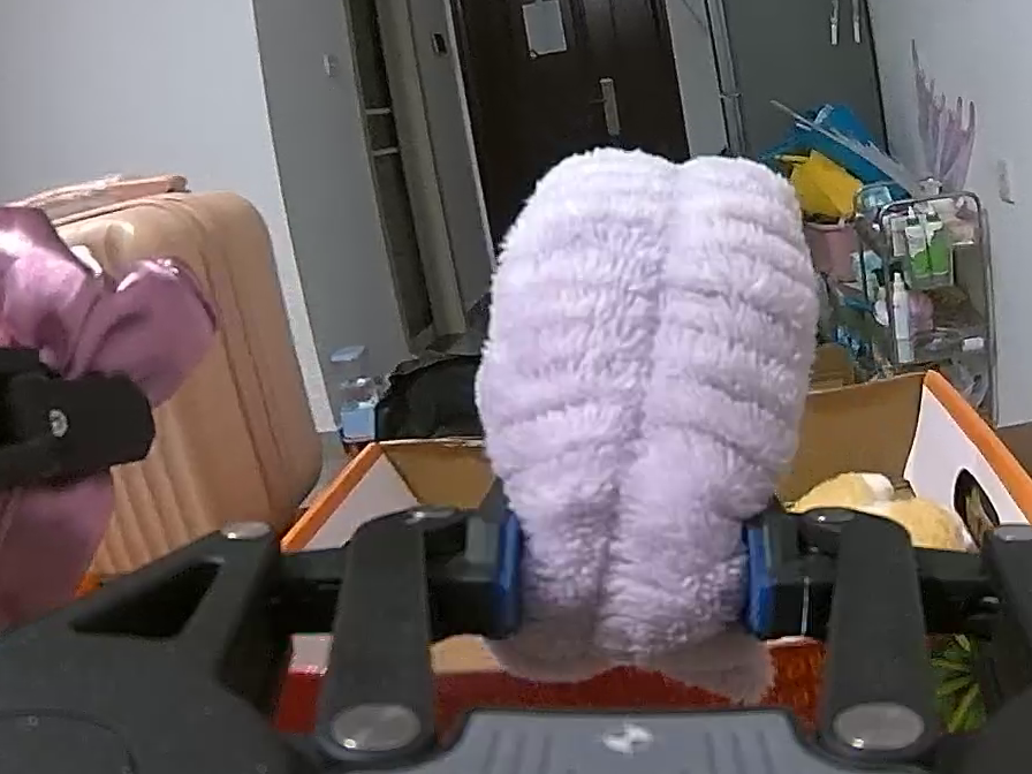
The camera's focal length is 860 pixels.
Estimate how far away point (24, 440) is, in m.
0.098
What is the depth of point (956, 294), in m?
1.935
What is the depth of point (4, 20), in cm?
256.6
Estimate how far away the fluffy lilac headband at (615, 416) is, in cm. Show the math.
Physical span ~ 4.6 cm
Edge pixels: (478, 399), (795, 439)
Span in the image = sqrt((795 - 478)**2 + (439 - 399)**2) = 320 px
Depth = focal length * physical span / span in the image = 860 * 4.6 / 320 = 12.4 cm
